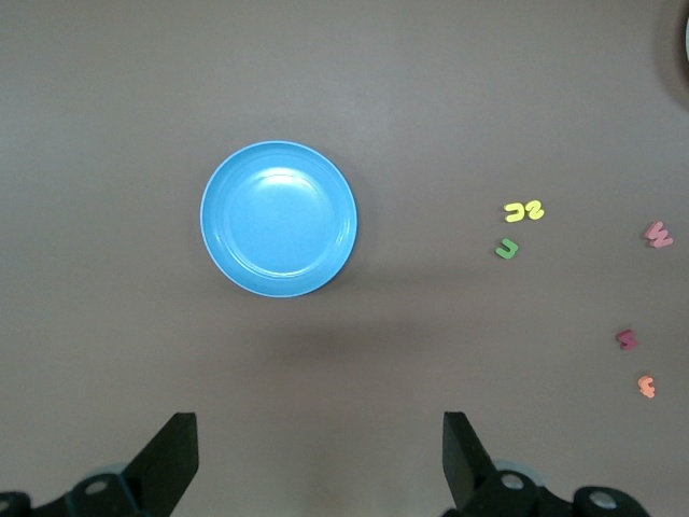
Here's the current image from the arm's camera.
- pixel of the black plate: no black plate in this image
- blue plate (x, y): (278, 220)
